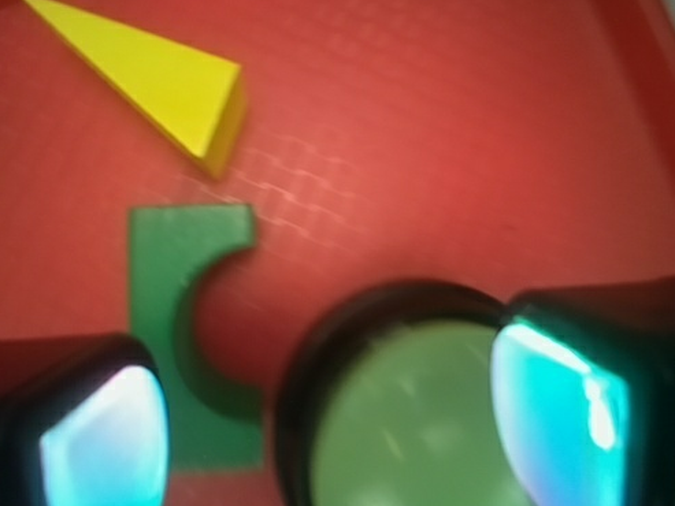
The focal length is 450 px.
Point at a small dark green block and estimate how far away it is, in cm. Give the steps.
Location: (178, 241)
Opposite edges: (190, 207), (199, 469)
Span in the image = √((199 − 190)² + (469 − 207)²) = 262 px
Actual span ≈ 5.9 cm
Distance from the camera = focal length × actual span / span in the image = 450 × 5.9 / 262 = 10.1 cm
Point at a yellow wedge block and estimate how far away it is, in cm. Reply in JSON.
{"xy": [186, 89], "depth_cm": 10.4}
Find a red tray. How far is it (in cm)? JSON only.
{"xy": [479, 114], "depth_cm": 15.2}
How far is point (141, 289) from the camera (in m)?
0.099
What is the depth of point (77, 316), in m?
0.128
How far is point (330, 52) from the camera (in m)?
0.147
